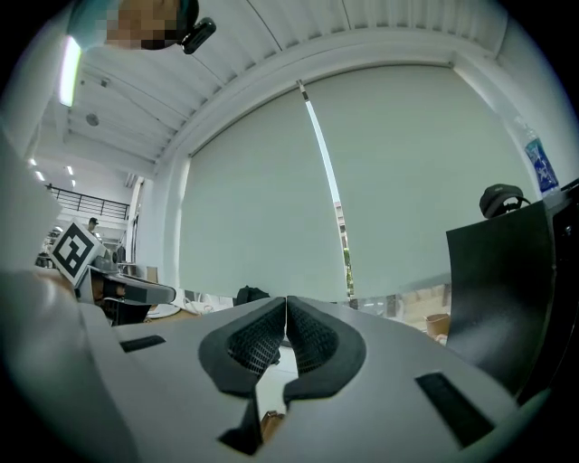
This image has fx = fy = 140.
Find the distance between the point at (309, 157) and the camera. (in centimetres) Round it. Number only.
84

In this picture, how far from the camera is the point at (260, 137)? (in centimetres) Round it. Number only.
106

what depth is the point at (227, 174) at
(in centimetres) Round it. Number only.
116

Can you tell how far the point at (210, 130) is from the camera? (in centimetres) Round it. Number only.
135

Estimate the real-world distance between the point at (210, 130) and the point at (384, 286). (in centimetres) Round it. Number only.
223

